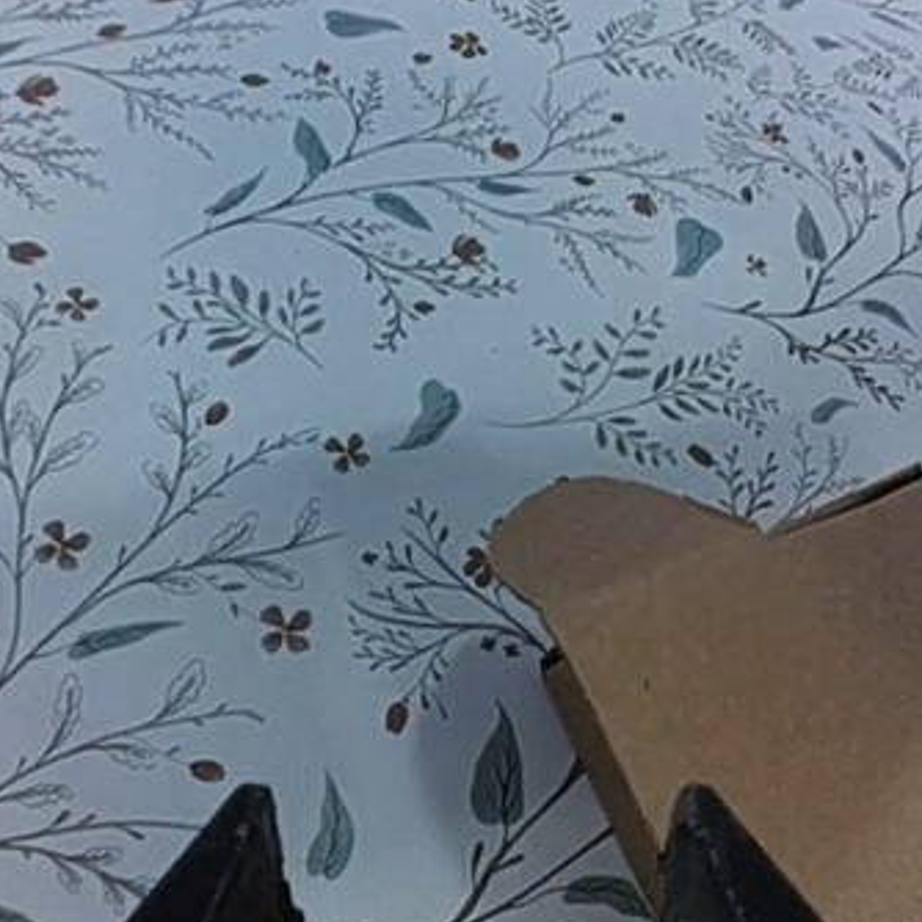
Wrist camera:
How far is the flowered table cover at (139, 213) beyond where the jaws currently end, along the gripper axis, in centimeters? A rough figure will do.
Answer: 22 cm.
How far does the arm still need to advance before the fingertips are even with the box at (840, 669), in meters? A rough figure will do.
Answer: 0.07 m.
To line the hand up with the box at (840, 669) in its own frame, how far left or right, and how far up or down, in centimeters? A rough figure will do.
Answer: Right 8 cm; down 5 cm.
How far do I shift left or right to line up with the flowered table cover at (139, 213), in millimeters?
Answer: Left 108 mm.
